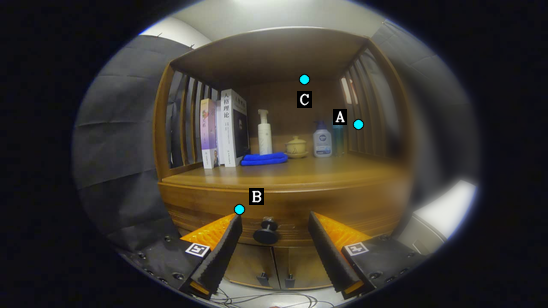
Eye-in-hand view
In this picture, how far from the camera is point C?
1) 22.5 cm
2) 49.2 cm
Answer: 2)
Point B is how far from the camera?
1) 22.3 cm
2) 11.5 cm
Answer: 1)
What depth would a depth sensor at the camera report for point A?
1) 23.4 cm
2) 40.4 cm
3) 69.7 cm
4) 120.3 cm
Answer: 2)
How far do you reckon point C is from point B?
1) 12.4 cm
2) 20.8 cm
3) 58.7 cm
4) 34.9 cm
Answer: 3)
